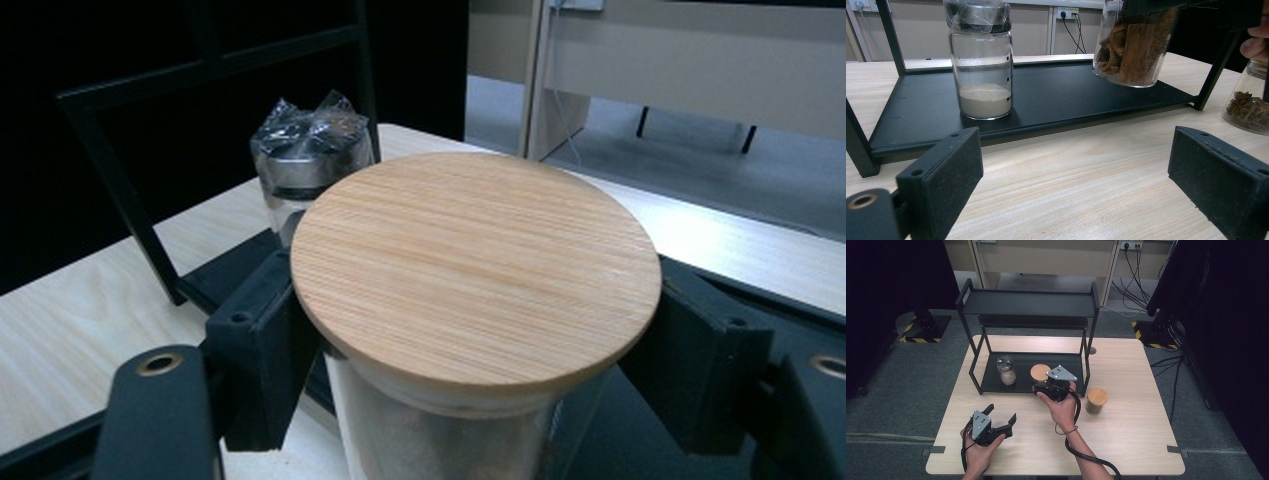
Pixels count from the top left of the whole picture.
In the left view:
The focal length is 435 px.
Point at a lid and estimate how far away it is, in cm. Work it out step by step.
Position in the image: (474, 270)
Edges: (295, 285), (659, 285)
Size in pixels = 659 - 295 = 364 px
Real size ~ 5.2 cm
Depth = focal length * real size / size in pixels = 435 * 5.2 / 364 = 6.2 cm
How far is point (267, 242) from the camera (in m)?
0.319
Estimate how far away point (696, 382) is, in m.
0.065
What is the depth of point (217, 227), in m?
0.359
